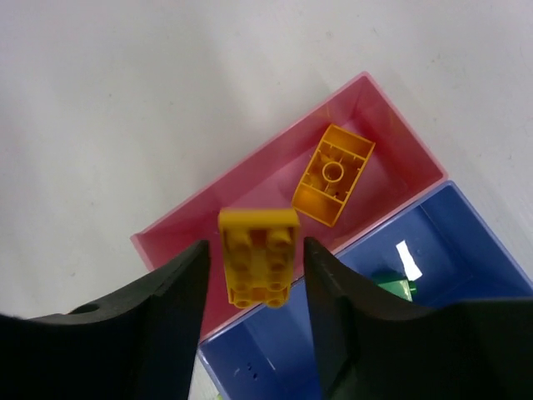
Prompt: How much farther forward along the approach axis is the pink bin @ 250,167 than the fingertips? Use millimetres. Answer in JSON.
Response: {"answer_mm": 66}

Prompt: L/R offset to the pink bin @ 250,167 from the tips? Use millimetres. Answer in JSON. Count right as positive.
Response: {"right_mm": -5}

